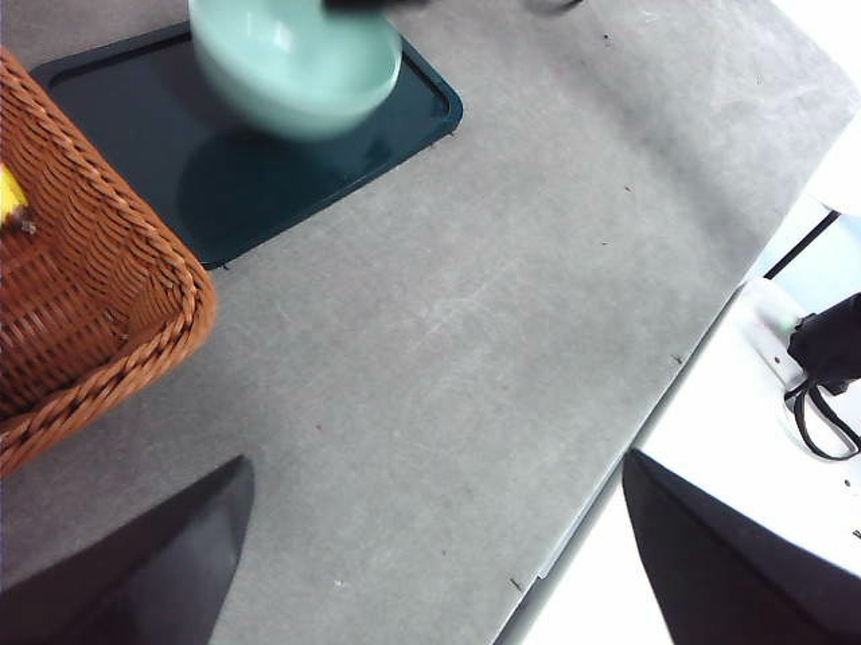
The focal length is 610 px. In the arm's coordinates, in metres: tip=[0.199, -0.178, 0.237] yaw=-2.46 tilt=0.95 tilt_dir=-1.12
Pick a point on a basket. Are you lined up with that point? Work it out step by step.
Basket: pixel (81, 296)
Where the gripper would land if it went straight down: (307, 606)
Offset right in the picture ~ -0.134 m
Offset up in the picture ~ 0.138 m
Picture right, in the arm's axes = (cos(yaw), sin(yaw)) = (cos(-2.46), sin(-2.46)) = (-0.777, -0.630)
Picture up, in the arm's axes = (-sin(yaw), cos(yaw)) = (0.630, -0.777)
Move = offset right * picture right + offset up * picture up = -0.134 * (-0.777, -0.630) + 0.138 * (0.630, -0.777) = (0.191, -0.023) m
Target = tip + move = (0.199, -0.178) + (0.191, -0.023) = (0.390, -0.201) m
Distance to move = sqrt(0.191**2 + (-0.023)**2) = 0.192 m
Lined up (within 0.02 m)? 0.192 >= 0.02, so no
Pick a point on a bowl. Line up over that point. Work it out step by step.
Bowl: pixel (295, 59)
Where the gripper would land if it went straight down: (307, 606)
Offset right in the picture ~ -0.051 m
Offset up in the picture ~ 0.332 m
Picture right, in the arm's axes = (cos(yaw), sin(yaw)) = (cos(-2.46), sin(-2.46)) = (-0.777, -0.630)
Picture up, in the arm's axes = (-sin(yaw), cos(yaw)) = (0.630, -0.777)
Move = offset right * picture right + offset up * picture up = -0.051 * (-0.777, -0.630) + 0.332 * (0.630, -0.777) = (0.249, -0.226) m
Target = tip + move = (0.199, -0.178) + (0.249, -0.226) = (0.448, -0.404) m
Distance to move = sqrt(0.249**2 + (-0.226)**2) = 0.336 m
Already lined up (within 0.02 m)? 0.336 >= 0.02, so no
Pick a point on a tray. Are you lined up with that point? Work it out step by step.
Tray: pixel (269, 176)
Where the gripper would land if it went straight down: (307, 606)
Offset right in the picture ~ -0.055 m
Offset up in the picture ~ 0.252 m
Picture right, in the arm's axes = (cos(yaw), sin(yaw)) = (cos(-2.46), sin(-2.46)) = (-0.777, -0.630)
Picture up, in the arm's axes = (-sin(yaw), cos(yaw)) = (0.630, -0.777)
Move = offset right * picture right + offset up * picture up = -0.055 * (-0.777, -0.630) + 0.252 * (0.630, -0.777) = (0.201, -0.161) m
Target = tip + move = (0.199, -0.178) + (0.201, -0.161) = (0.400, -0.339) m
Distance to move = sqrt(0.201**2 + (-0.161)**2) = 0.258 m
Lined up (within 0.02 m)? 0.258 >= 0.02, so no
